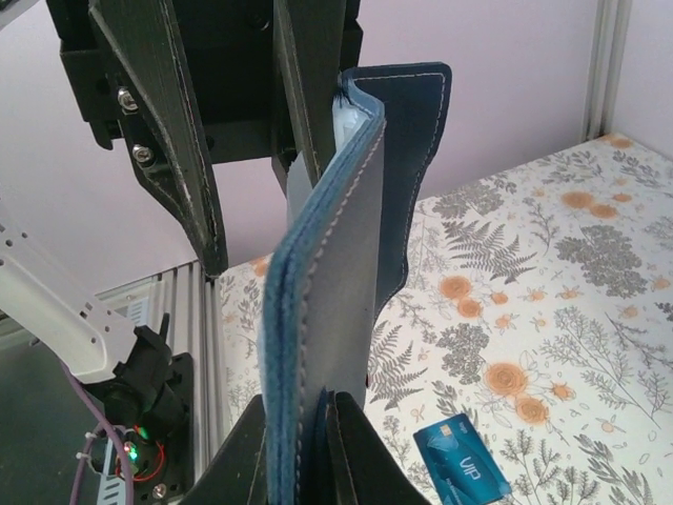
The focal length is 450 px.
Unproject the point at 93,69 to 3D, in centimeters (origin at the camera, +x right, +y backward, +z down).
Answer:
(-8.0, -14.1, -6.0)

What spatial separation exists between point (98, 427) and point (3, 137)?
1.369ft

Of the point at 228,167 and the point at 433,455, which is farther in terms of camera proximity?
the point at 228,167

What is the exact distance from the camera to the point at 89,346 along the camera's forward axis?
0.412m

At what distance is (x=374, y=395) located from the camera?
1.718ft

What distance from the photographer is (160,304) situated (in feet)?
2.381

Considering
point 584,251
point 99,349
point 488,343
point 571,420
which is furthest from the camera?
point 584,251

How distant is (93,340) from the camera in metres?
0.416

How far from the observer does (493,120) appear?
75.9cm

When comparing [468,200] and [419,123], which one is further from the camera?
[468,200]

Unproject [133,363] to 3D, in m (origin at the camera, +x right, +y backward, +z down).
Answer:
(-0.210, -0.446, 0.114)

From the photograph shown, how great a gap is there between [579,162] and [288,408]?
0.801 meters

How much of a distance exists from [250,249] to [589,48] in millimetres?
625

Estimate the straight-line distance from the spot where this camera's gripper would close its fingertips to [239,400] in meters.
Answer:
0.501

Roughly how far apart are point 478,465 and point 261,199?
1.609 ft

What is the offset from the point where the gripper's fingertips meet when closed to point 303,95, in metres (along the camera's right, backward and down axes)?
(-0.003, -0.027, -0.077)

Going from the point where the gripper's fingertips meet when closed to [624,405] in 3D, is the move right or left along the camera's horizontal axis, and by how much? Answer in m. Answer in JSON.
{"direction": "right", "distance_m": 0.283}

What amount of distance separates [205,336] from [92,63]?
55.9 cm

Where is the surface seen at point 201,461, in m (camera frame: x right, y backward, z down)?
(-0.156, -0.505, 0.241)

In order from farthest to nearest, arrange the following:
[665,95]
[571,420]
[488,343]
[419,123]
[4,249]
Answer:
1. [665,95]
2. [488,343]
3. [571,420]
4. [4,249]
5. [419,123]

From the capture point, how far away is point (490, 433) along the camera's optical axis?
46.4cm

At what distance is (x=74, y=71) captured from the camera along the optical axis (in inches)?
5.50

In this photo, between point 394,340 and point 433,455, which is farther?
point 394,340

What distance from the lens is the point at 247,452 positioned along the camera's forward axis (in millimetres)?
65

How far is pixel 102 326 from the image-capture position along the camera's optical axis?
42.7 centimetres

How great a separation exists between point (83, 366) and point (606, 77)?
0.839 metres

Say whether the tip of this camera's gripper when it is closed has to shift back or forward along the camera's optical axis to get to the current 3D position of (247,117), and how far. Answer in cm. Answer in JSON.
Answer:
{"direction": "forward", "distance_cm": 7.2}
